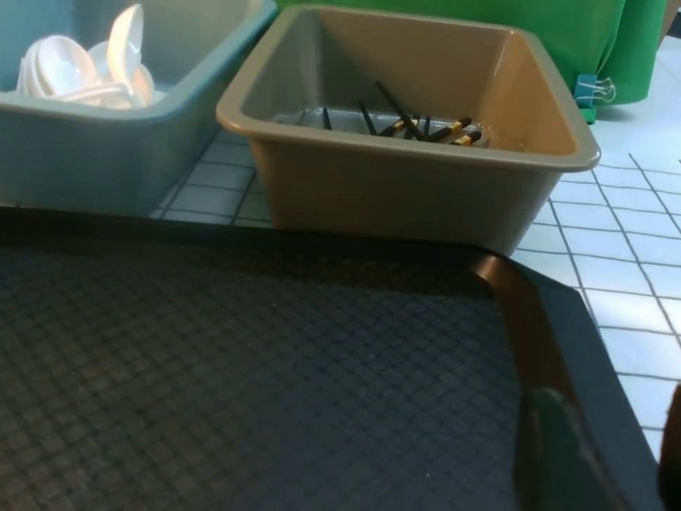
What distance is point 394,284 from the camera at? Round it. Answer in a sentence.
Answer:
As far as I can tell, point 394,284 is 15 inches from the camera.
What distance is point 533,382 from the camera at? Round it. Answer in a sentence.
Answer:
As far as I can tell, point 533,382 is 13 inches from the camera.
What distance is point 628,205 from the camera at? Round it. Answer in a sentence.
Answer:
As far as I can tell, point 628,205 is 20 inches from the camera.
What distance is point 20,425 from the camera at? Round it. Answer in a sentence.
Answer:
As far as I can tell, point 20,425 is 11 inches from the camera.
